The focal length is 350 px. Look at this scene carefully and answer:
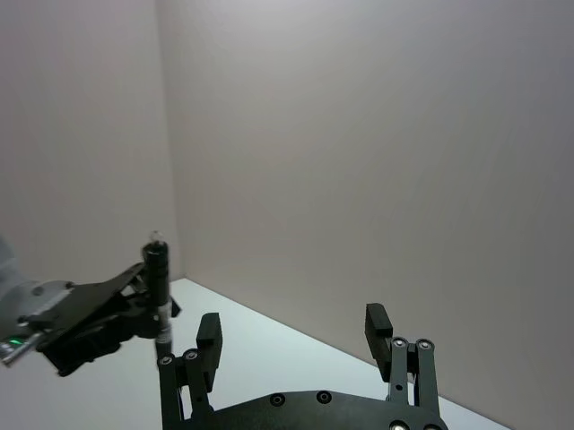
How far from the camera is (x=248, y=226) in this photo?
2.540 feet

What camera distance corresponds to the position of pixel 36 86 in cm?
69.6

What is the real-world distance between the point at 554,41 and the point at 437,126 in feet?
0.462

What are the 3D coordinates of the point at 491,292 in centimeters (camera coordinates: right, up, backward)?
(26.4, -9.9, -45.0)

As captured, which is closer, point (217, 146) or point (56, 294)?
point (56, 294)

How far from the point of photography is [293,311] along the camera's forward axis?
0.727m

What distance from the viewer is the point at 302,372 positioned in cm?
59.5

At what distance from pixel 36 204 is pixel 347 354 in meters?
0.701

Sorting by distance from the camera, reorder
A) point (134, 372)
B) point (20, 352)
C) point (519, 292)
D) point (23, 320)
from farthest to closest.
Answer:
point (134, 372), point (519, 292), point (23, 320), point (20, 352)

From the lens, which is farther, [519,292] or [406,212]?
[406,212]

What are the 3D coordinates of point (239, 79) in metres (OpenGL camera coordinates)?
(-0.092, 0.269, -0.694)

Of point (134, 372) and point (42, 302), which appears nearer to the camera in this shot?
point (42, 302)

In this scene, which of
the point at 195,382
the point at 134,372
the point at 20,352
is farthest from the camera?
the point at 134,372

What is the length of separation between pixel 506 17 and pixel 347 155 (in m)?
0.260

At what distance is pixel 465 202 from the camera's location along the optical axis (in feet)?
1.478

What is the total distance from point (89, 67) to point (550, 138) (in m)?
0.838

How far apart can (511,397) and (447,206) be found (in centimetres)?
26.1

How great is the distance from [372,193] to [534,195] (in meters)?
0.210

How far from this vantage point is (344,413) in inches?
3.92

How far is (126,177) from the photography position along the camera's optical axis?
0.861 m

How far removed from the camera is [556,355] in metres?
0.411

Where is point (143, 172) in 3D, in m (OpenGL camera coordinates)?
(-0.358, 0.109, -0.890)

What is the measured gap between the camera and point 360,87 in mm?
523
